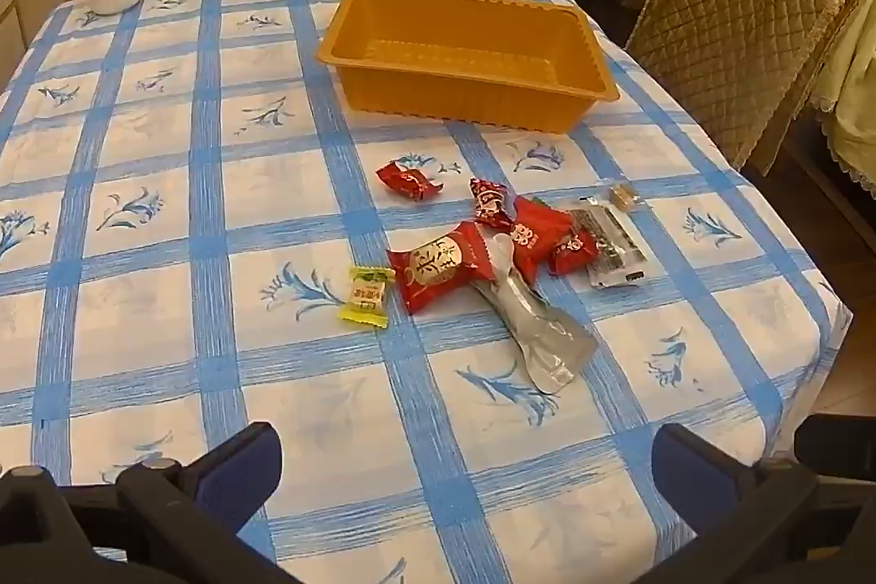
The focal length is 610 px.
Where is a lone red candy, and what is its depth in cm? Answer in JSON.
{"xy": [408, 179], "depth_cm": 47.2}
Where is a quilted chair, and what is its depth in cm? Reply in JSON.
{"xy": [735, 12], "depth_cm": 97.5}
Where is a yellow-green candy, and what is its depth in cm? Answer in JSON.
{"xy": [367, 294], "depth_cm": 39.9}
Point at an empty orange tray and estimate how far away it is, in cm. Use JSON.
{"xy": [467, 81], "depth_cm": 52.1}
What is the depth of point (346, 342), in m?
0.384
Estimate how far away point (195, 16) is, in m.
0.678
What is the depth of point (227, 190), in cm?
46.3
